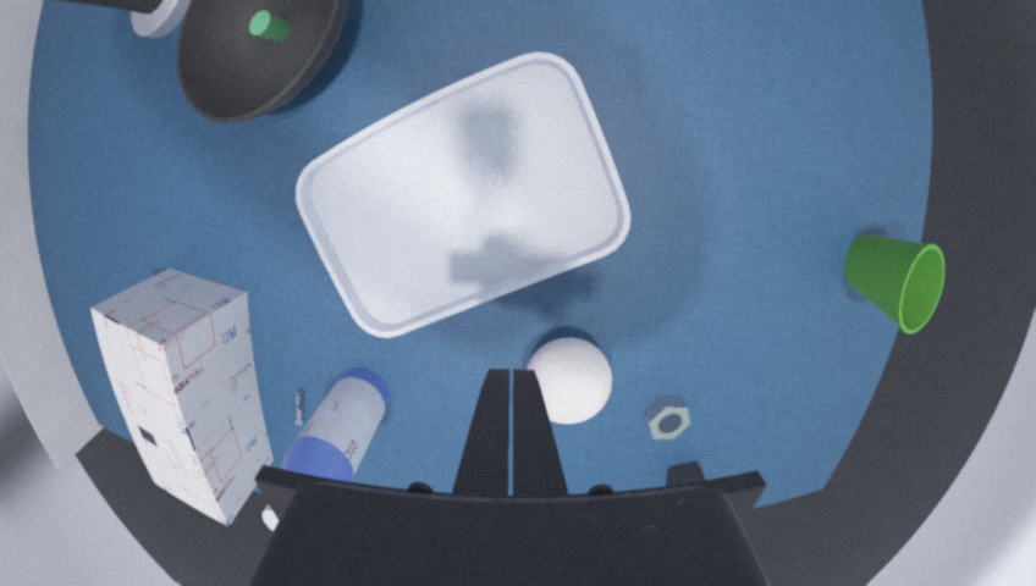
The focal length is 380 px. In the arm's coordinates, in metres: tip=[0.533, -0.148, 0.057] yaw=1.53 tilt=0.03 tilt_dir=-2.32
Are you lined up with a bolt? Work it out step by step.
Bolt: pixel (299, 408)
Going straight down, the gripper lands at: (517, 269)
Error right in the picture ≈ -0.189 m
Error up in the picture ≈ -0.127 m
Picture right, in the arm's axes = (cos(yaw), sin(yaw)) = (cos(1.53), sin(1.53)) = (0.041, 0.999)
Picture up, in the arm's axes = (-sin(yaw), cos(yaw)) = (-0.999, 0.041)
Move = error right × picture right + error up × picture up = -0.189 × (0.041, 0.999) + (-0.127) × (-0.999, 0.041) = (0.119, -0.194) m
Goal = tip + move = (0.533, -0.148) + (0.119, -0.194) = (0.652, -0.342) m
Distance to move = √(0.119² + (-0.194)²) = 0.228 m
Lined up (within 0.02 m)? 0.228 ≥ 0.02, so no
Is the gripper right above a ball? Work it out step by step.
Ball: pixel (572, 379)
Going straight down, the gripper lands at: (517, 269)
Error right in the picture ≈ 0.033 m
Error up in the picture ≈ -0.051 m
Picture right, in the arm's axes = (cos(yaw), sin(yaw)) = (cos(1.53), sin(1.53)) = (0.041, 0.999)
Picture up, in the arm's axes = (-sin(yaw), cos(yaw)) = (-0.999, 0.041)
Move = error right × picture right + error up × picture up = 0.033 × (0.041, 0.999) + (-0.051) × (-0.999, 0.041) = (0.052, 0.031) m
Goal = tip + move = (0.533, -0.148) + (0.052, 0.031) = (0.585, -0.117) m
Distance to move = √(0.052² + 0.031²) = 0.061 m
Lined up (within 0.02 m)? 0.061 ≥ 0.02, so no
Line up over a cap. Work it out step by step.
Cap: pixel (270, 27)
Going straight down, the gripper lands at: (517, 269)
Error right in the picture ≈ -0.160 m
Error up in the picture ≈ 0.169 m
Picture right, in the arm's axes = (cos(yaw), sin(yaw)) = (cos(1.53), sin(1.53)) = (0.041, 0.999)
Picture up, in the arm's axes = (-sin(yaw), cos(yaw)) = (-0.999, 0.041)
Move = error right × picture right + error up × picture up = -0.160 × (0.041, 0.999) + 0.169 × (-0.999, 0.041) = (-0.175, -0.153) m
Goal = tip + move = (0.533, -0.148) + (-0.175, -0.153) = (0.358, -0.301) m
Distance to move = √((-0.175)² + (-0.153)²) = 0.232 m
Lined up before the move (within 0.02 m)? 0.232 ≥ 0.02, so no
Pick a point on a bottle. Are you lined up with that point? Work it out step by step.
Bottle: pixel (339, 430)
Going straight down, the gripper lands at: (517, 269)
Error right in the picture ≈ -0.110 m
Error up in the picture ≈ -0.086 m
Picture right, in the arm's axes = (cos(yaw), sin(yaw)) = (cos(1.53), sin(1.53)) = (0.041, 0.999)
Picture up, in the arm's axes = (-sin(yaw), cos(yaw)) = (-0.999, 0.041)
Move = error right × picture right + error up × picture up = -0.110 × (0.041, 0.999) + (-0.086) × (-0.999, 0.041) = (0.081, -0.113) m
Goal = tip + move = (0.533, -0.148) + (0.081, -0.113) = (0.614, -0.261) m
Distance to move = √(0.081² + (-0.113)²) = 0.139 m
Lined up (within 0.02 m)? 0.139 ≥ 0.02, so no
